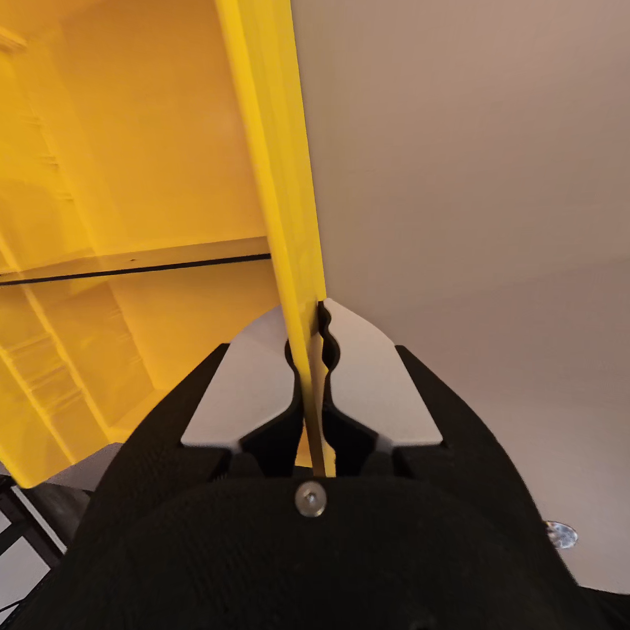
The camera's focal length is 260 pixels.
What depth does the camera see the yellow bin wall @ (279, 170) at (millimeters)? A rough figure will do. Spell it out.
Eighty millimetres
What's the depth of the spot at (347, 85) in this frame (millimeters)? A rough figure will do. Spell it out.
One hundred thirty-three millimetres
Does the spot at (495, 368) or the spot at (599, 271) sit farther from the camera?
The spot at (495, 368)
In three-dimensional space, how far apart are the spot at (361, 343) and the yellow bin wall @ (279, 170) (millimeters)? A rough figure will do. Spell it out.
Sixty-three millimetres
Give me the range from the camera to the spot at (581, 502). Give it in millimeters. A rough figure will do. Spell it out.
One hundred ninety-nine millimetres
Checking: how far is the spot at (225, 193) from my camera right now (millimeters)? A rough figure will do. Spell it out.
One hundred sixty-six millimetres
What's the as-the-crow-flies distance from the spot at (581, 502) to the spot at (225, 193) (millimeters)? A rough figure will do. Spell it out.
Three hundred thirty-eight millimetres
